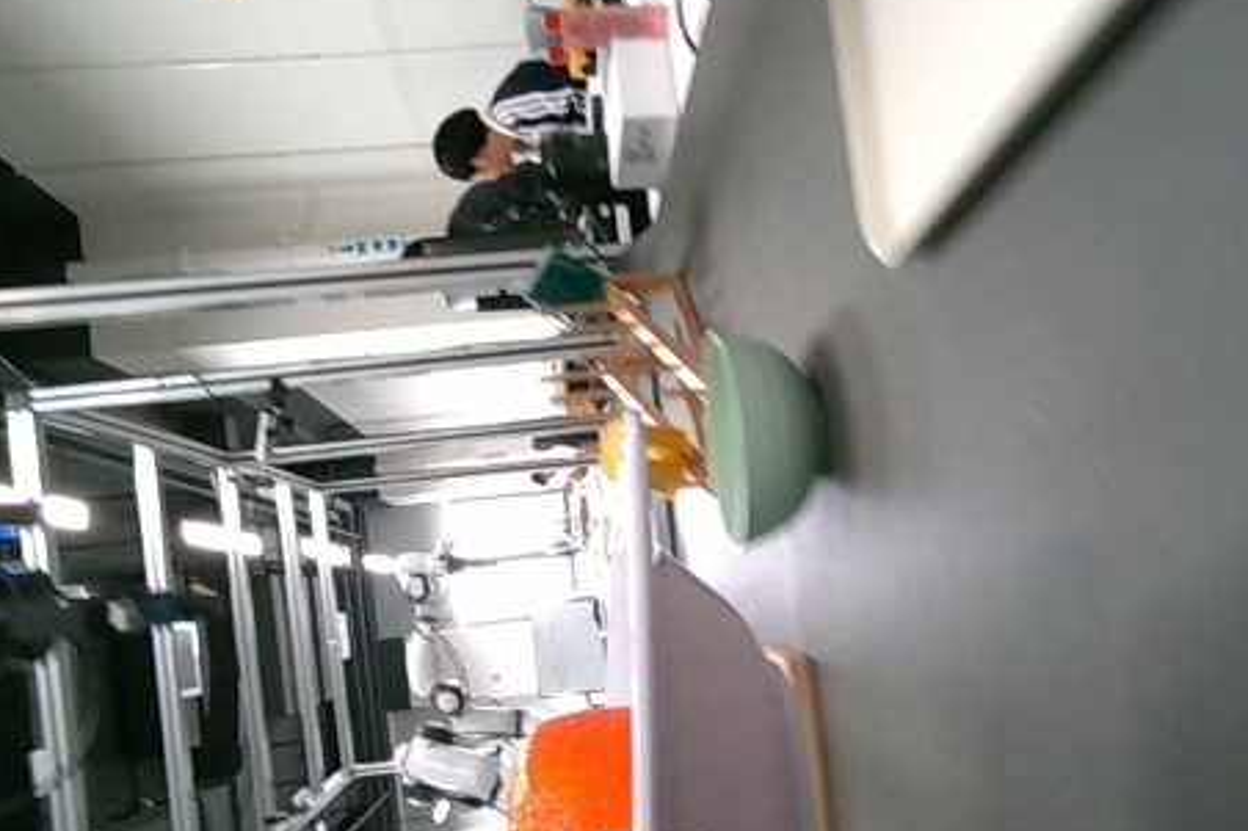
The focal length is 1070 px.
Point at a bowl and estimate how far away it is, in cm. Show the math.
Location: (766, 415)
Edges: (764, 344), (770, 529)
Apparent size = sqrt((770 - 764)^2 + (529 - 344)^2) = 185 px
True size ≈ 10.8 cm
Depth = focal length * true size / apparent size = 1070 * 10.8 / 185 = 62.5 cm
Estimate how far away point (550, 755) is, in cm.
21.2
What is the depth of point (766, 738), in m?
0.175
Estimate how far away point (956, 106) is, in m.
0.379
